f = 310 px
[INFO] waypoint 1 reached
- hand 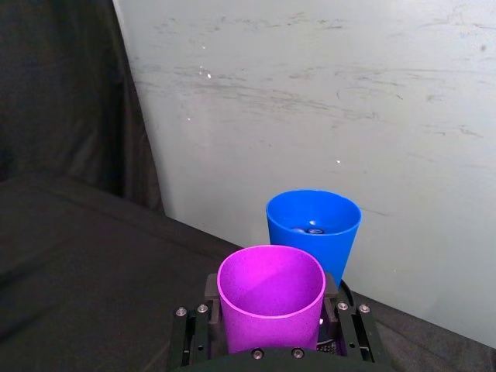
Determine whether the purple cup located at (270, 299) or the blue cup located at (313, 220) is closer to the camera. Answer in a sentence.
Comparing the purple cup located at (270, 299) with the blue cup located at (313, 220), the nearer to the camera is the purple cup.
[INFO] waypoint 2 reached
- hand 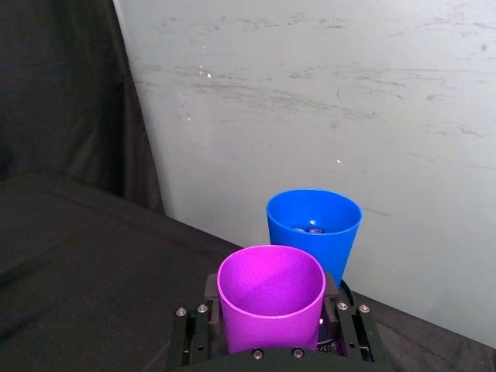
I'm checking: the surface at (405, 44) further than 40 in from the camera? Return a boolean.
false
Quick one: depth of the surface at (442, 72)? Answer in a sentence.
From where the picture was taken, the surface at (442, 72) is about 17.3 in away.
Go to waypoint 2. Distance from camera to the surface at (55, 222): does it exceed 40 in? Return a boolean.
false
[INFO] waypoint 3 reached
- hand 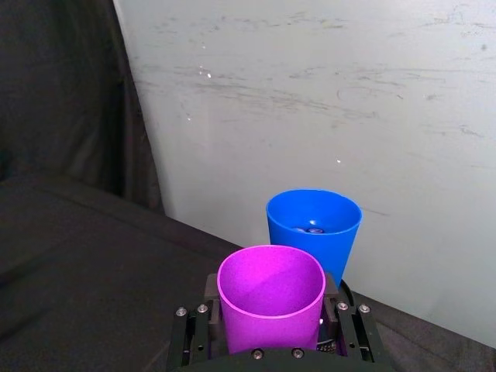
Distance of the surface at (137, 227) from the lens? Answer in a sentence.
The scene depth at the surface at (137, 227) is 19.6 in.
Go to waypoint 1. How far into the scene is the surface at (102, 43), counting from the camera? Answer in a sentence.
Looking through the camera, the surface at (102, 43) is about 29.2 in away.
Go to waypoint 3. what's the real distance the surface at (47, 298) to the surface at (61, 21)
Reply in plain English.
Straight-line distance, the surface at (47, 298) to the surface at (61, 21): 23.3 in.
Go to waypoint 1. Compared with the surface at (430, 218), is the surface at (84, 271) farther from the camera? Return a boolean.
false
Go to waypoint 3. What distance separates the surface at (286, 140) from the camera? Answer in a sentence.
In camera coordinates, the surface at (286, 140) has a depth of 25.5 in.
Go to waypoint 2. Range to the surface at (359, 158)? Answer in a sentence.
The scene depth at the surface at (359, 158) is 22.4 in.
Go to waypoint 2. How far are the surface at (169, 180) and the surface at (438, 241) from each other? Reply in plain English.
Straight-line distance, the surface at (169, 180) to the surface at (438, 241): 28.8 in.
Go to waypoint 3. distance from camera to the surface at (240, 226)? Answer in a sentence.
Seen from the camera, the surface at (240, 226) lies at a depth of 33.8 in.
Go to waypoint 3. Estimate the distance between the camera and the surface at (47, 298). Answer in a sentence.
The surface at (47, 298) has a depth from the camera of 14.8 in.
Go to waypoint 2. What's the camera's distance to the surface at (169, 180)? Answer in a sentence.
The distance from the camera to the surface at (169, 180) is 37.8 in.
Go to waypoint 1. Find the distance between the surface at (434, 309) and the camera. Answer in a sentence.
The estimated depth of the surface at (434, 309) from the camera is 24.0 in.
